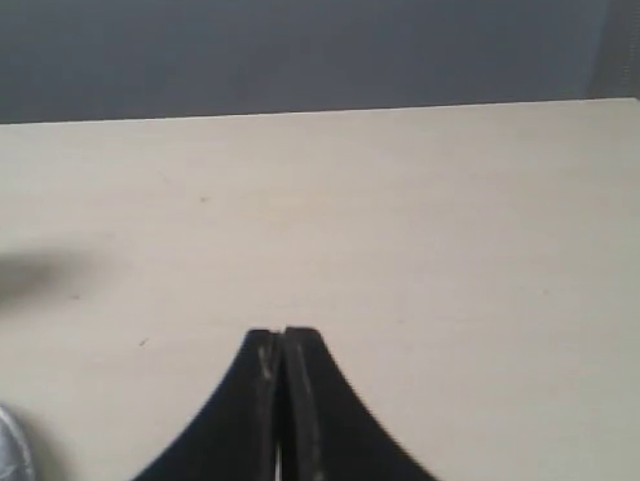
- the depth at point (429, 414)?
(1) 51.6 cm
(2) 34.5 cm
(3) 23.1 cm
(4) 77.0 cm
- (2) 34.5 cm
- Depth ordering question: point (574, 18) in front of point (242, 225) relative to the camera?
(1) No
(2) Yes
- (1) No
- closer to camera: point (21, 160) or point (494, 322)?
(1) point (494, 322)
(2) point (21, 160)
- (1) point (494, 322)
